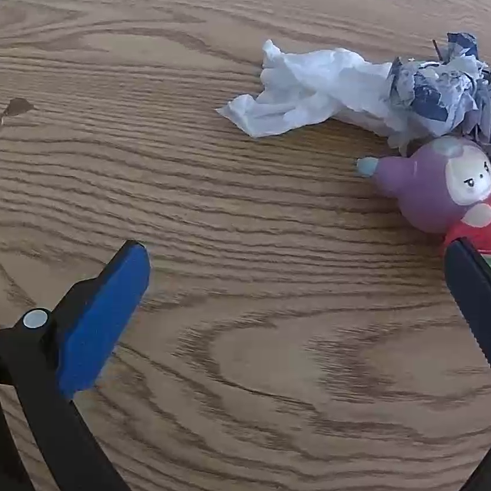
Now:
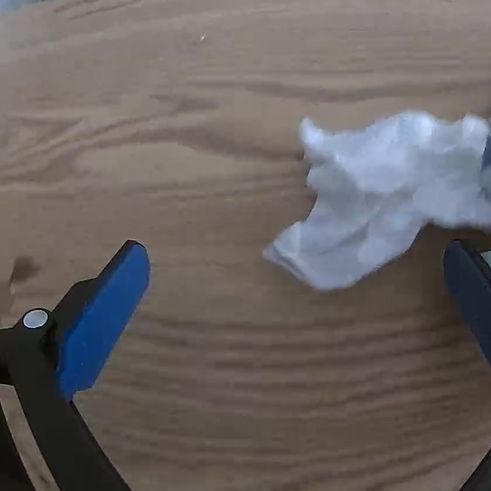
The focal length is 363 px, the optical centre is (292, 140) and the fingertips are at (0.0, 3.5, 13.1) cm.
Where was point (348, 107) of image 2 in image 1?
[304, 45]
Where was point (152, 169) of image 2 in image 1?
[142, 51]
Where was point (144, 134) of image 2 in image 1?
[141, 29]
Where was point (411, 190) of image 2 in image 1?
[333, 91]
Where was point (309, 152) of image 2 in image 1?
[266, 59]
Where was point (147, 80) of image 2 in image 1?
out of view
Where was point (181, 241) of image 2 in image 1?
[157, 100]
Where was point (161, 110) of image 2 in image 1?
[158, 17]
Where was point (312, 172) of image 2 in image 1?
[265, 71]
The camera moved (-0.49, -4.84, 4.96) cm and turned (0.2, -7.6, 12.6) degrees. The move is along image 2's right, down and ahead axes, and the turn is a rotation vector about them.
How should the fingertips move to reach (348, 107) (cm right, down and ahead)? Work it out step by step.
Same point in image 1: (304, 45)
Lens distortion: small
Without the rotation = (304, 45) rotated by (-0.2, 7.6, -12.6) degrees = (331, 40)
Disparity in y = 40 - 107 = -67 px
Pixels from centre = 40 - 140 = -100 px
Depth = (focal length * move down - pixels from centre * move ahead) / disparity = (363 * (-4.84) - (-100) * 4.96) / (-67) = (-1756.92 - (-496)) / (-67) = -1260.92 / (-67) = 18.8 cm
Right of the camera = (x - centre x) * depth / focal length = (348 - 292) * 18.8 / 363 = 2.9 cm
Down from the camera = (y - centre y) * depth / focal length = (107 - 140) * 18.8 / 363 = -1.7 cm
Offset = (right, down, depth) - fingertips = (2.9, -1.7, 18.8) - (0.0, 3.5, 13.1) = (2.9, -5.2, 5.7) cm
Would the fingertips close on that exact spot? no
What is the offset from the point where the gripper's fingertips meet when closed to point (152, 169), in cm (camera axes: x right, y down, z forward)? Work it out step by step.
Same point in image 1: (142, 51)
Lens distortion: too large to triangulate
Depth: about 16.3 cm
Right of the camera: about -6.7 cm
Down from the camera: about 1.4 cm
Offset = (right, down, depth) - fingertips = (-6.7, 1.4, 16.3) - (0.0, 3.5, 13.1) = (-6.7, -2.1, 3.2) cm
Would the fingertips close on that exact spot? no
